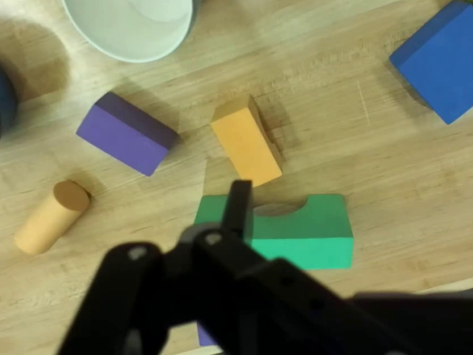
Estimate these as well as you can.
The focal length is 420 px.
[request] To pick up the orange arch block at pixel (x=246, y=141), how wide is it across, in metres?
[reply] 0.042 metres.
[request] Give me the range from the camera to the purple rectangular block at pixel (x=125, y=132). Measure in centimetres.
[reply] 37.0 centimetres.
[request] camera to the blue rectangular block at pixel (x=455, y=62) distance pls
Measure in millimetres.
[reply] 348 millimetres.
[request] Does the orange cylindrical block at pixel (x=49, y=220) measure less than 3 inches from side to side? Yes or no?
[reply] Yes.
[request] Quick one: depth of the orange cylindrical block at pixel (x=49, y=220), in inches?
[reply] 16.0 inches.
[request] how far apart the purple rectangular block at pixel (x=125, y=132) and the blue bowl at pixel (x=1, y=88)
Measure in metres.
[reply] 0.112 metres.
